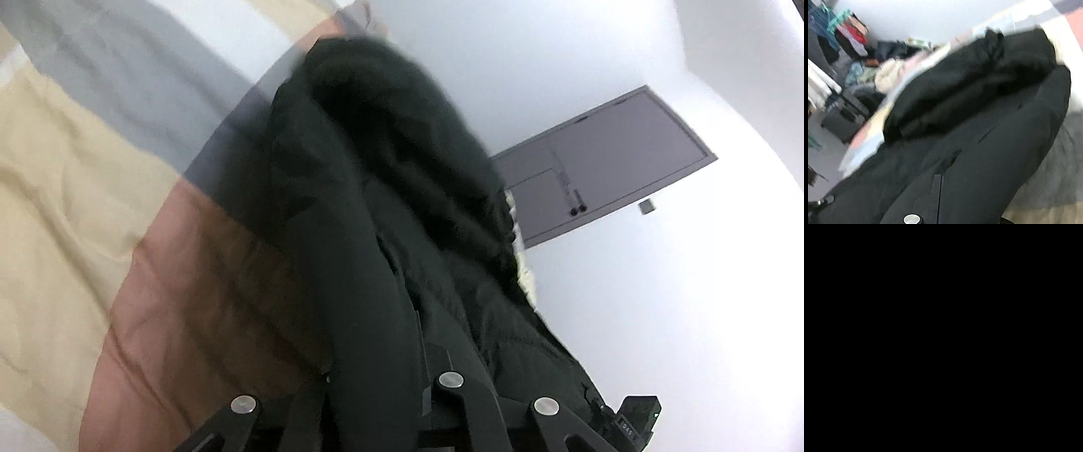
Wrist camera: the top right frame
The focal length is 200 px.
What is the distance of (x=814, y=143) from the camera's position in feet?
5.304

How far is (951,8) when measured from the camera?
6.140ft

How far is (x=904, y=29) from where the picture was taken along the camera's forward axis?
2.166m

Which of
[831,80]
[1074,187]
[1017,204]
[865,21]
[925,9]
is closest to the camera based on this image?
[1074,187]

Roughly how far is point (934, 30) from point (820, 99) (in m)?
1.351

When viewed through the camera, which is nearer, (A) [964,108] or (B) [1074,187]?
(B) [1074,187]

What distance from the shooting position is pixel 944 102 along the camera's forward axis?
1.361ft

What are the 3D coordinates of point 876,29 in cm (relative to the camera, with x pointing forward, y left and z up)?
(222.8, 83.0, 101.7)

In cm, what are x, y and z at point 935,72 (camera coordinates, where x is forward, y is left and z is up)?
(44.8, 2.2, 8.8)

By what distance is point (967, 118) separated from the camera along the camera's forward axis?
15.54 inches

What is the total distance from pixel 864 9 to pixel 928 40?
2.966 ft

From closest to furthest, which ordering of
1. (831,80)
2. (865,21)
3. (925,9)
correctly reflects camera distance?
(831,80) < (925,9) < (865,21)

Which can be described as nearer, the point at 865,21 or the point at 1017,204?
the point at 1017,204

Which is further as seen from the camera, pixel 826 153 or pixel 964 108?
pixel 826 153

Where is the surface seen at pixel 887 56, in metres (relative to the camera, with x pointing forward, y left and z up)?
(2.145, 0.640, 0.627)

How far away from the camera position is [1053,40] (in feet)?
1.530

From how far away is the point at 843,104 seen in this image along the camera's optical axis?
194.2cm

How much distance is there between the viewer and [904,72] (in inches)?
81.15

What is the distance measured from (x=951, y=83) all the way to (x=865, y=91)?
1.980m

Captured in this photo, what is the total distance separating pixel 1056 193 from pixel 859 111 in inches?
83.82

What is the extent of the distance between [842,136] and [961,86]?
2.298 metres

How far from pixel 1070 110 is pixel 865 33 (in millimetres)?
2115

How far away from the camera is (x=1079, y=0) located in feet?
1.667
